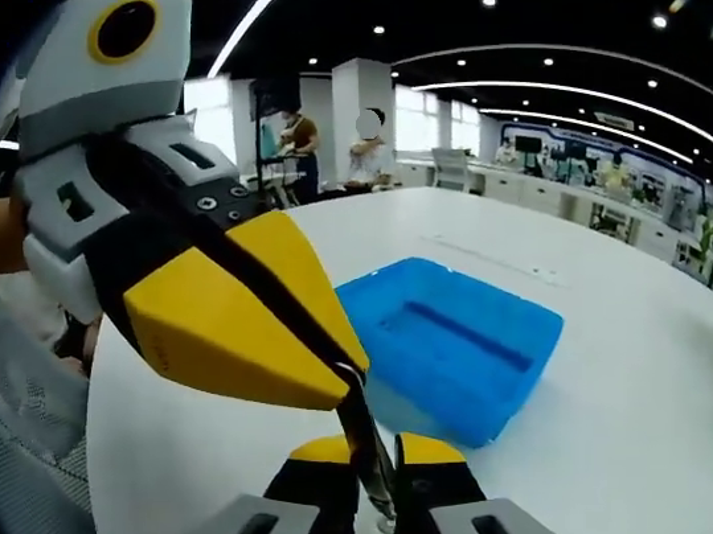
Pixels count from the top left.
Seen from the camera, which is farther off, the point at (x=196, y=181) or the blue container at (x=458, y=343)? The blue container at (x=458, y=343)
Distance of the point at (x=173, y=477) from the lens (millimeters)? 117 mm
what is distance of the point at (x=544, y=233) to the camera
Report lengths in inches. 22.5 in
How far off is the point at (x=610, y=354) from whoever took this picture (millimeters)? 194 mm
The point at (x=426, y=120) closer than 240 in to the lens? Yes
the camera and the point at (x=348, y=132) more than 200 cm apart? Yes
